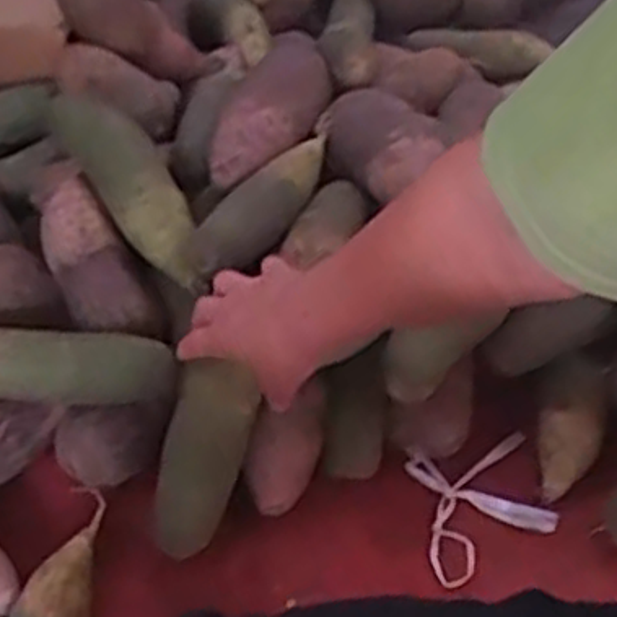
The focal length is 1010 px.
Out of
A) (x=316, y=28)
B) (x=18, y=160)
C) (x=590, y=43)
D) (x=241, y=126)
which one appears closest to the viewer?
(x=590, y=43)

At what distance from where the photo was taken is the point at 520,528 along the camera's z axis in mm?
790

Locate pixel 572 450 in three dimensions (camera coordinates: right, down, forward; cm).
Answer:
(21.0, 11.3, 81.1)

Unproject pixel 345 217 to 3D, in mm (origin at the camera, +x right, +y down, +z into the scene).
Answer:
(31, -77, 857)

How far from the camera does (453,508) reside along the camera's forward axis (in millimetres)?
812

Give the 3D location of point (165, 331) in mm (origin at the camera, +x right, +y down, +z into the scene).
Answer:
(-113, 18, 787)

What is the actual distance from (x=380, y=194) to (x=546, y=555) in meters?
0.322

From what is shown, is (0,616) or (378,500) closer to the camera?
(0,616)

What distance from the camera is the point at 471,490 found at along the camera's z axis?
2.699 ft

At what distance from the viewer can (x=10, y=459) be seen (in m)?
0.780

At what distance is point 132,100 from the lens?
0.937m

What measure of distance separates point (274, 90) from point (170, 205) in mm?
162

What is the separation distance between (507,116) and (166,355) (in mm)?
410

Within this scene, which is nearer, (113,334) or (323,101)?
(113,334)

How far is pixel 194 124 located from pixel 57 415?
0.312 meters

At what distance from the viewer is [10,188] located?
0.964 m

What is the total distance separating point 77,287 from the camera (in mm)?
785

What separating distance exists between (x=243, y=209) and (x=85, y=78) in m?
0.228

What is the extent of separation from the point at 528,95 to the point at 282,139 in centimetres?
50.7

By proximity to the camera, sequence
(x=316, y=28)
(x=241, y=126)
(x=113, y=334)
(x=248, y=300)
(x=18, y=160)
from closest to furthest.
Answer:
(x=248, y=300)
(x=113, y=334)
(x=241, y=126)
(x=18, y=160)
(x=316, y=28)

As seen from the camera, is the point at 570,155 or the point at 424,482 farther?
the point at 424,482

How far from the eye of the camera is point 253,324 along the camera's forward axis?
639mm

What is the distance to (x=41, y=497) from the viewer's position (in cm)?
81.7
